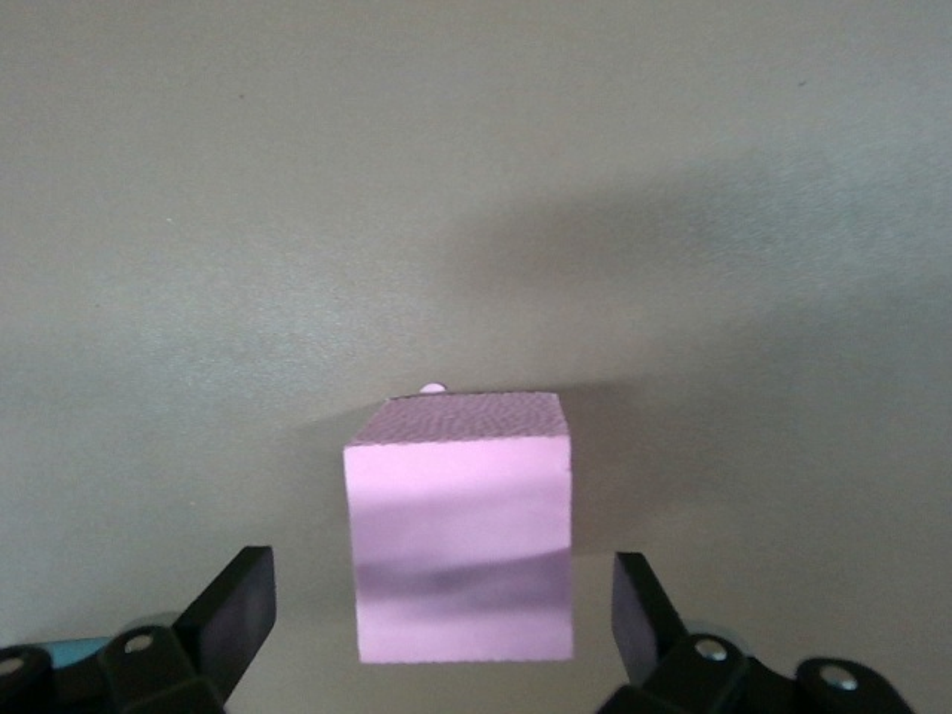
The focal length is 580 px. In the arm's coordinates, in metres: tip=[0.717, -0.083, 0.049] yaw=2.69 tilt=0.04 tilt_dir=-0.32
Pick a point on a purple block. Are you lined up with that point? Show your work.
Purple block: pixel (457, 476)
Going straight down, the gripper lands at: (444, 581)
Offset right in the picture ≈ 0.005 m
Offset up in the picture ≈ 0.033 m
Picture right, in the arm's axes = (cos(yaw), sin(yaw)) = (cos(2.69), sin(2.69)) = (-0.900, 0.436)
Picture up, in the arm's axes = (-sin(yaw), cos(yaw)) = (-0.436, -0.900)
Move = offset right × picture right + offset up × picture up = 0.005 × (-0.900, 0.436) + 0.033 × (-0.436, -0.900) = (-0.019, -0.028) m
New position = tip + move = (0.717, -0.083) + (-0.019, -0.028) = (0.698, -0.111) m
Distance to move = √((-0.019)² + (-0.028)²) = 0.034 m
Lined up (within 0.02 m)? 0.034 ≥ 0.02, so no
